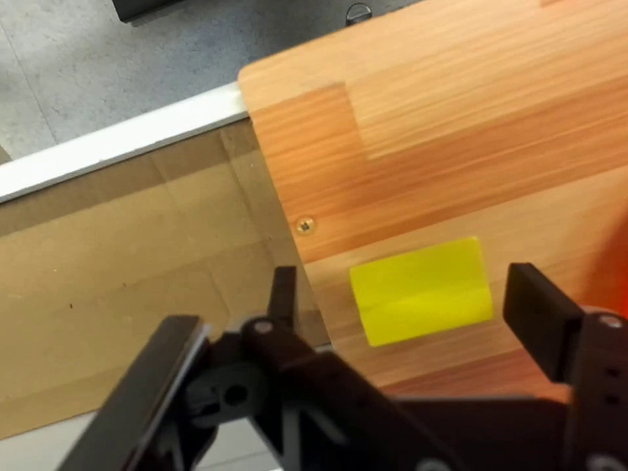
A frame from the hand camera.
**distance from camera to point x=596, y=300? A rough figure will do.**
roughly 0.19m

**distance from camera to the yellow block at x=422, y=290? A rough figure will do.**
roughly 0.19m

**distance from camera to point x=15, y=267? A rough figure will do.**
roughly 0.31m

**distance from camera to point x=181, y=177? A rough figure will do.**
roughly 0.28m

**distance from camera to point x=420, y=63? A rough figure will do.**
roughly 0.17m

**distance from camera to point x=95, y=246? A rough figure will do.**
roughly 0.30m

